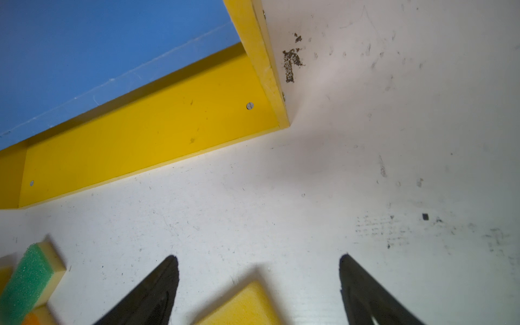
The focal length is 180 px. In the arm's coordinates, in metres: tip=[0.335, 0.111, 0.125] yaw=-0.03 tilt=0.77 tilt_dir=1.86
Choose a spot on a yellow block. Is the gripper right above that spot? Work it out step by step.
Yellow block: at (248, 308)
Spot straight below the gripper: (288, 235)
Offset right in the image ≈ -0.038 m
Offset up in the image ≈ -0.059 m
Image right, in the arm's axes = (cos(yaw), sin(yaw)) = (cos(-0.03), sin(-0.03)) = (1.000, -0.030)
Image up, in the arm's axes = (-sin(yaw), cos(yaw)) = (0.030, 1.000)
Move = offset right · image right + offset up · image up = -0.038 · (1.000, -0.030) + (-0.059) · (0.030, 1.000) = (-0.040, -0.058) m
New position = tip + move = (0.335, 0.111) + (-0.040, -0.058) = (0.295, 0.053) m
Length of the move = √((-0.040)² + (-0.058)²) = 0.070 m
Lined up (within 0.02 m)? 0.070 ≥ 0.02, so no
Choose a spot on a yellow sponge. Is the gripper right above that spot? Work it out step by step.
Yellow sponge: at (42, 313)
Spot straight below the gripper: (288, 235)
Offset right in the image ≈ -0.364 m
Offset up in the image ≈ -0.109 m
Image right, in the arm's axes = (cos(yaw), sin(yaw)) = (cos(-0.03), sin(-0.03)) = (1.000, -0.030)
Image up, in the arm's axes = (-sin(yaw), cos(yaw)) = (0.030, 1.000)
Move = offset right · image right + offset up · image up = -0.364 · (1.000, -0.030) + (-0.109) · (0.030, 1.000) = (-0.367, -0.098) m
New position = tip + move = (0.335, 0.111) + (-0.367, -0.098) = (-0.032, 0.013) m
Length of the move = √((-0.367)² + (-0.098)²) = 0.380 m
Lined up (within 0.02 m)? 0.380 ≥ 0.02, so no
